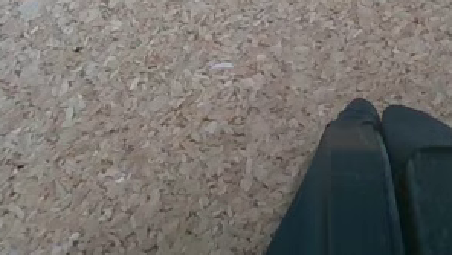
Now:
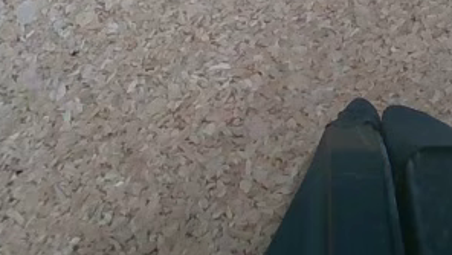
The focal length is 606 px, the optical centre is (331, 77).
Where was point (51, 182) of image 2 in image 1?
[52, 177]
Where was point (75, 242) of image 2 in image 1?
[75, 237]
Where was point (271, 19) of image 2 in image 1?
[274, 19]
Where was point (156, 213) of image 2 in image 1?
[156, 209]
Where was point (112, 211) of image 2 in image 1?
[112, 207]
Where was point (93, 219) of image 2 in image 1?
[94, 214]
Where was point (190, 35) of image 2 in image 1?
[193, 34]
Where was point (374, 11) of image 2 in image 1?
[377, 13]
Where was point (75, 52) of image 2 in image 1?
[78, 49]
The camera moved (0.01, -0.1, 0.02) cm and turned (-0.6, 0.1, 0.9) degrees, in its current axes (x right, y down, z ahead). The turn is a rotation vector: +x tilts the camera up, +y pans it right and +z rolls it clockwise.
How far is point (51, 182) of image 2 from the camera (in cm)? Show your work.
In image 1: (52, 177)
Lens distortion: small
Corrected for the turn = (52, 177) rotated by (0.6, -0.1, -0.9) degrees = (53, 175)
Disparity in y = 175 - 182 = -7 px, too small to triangulate
Estimated depth ≈ 9.6 cm
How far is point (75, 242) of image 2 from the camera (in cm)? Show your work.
In image 1: (75, 237)
Lens distortion: small
Corrected for the turn = (75, 237) rotated by (0.6, -0.1, -0.9) degrees = (77, 234)
Disparity in y = 234 - 242 = -8 px, too small to triangulate
Estimated depth ≈ 9.1 cm
